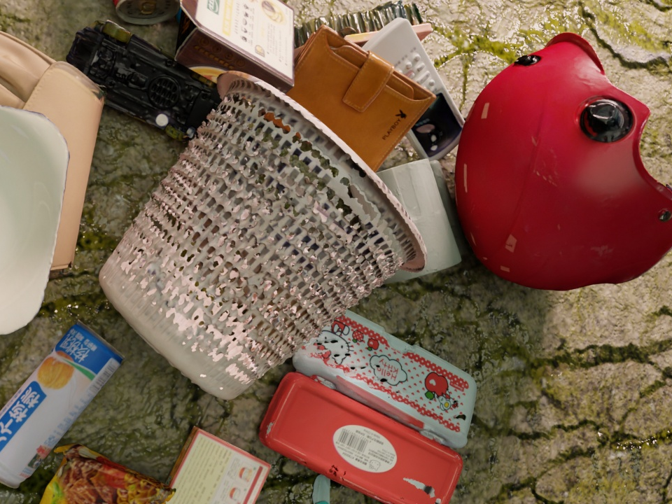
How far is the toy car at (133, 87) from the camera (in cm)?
59.0
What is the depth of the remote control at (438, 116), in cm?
64.2
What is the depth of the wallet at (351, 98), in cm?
61.2
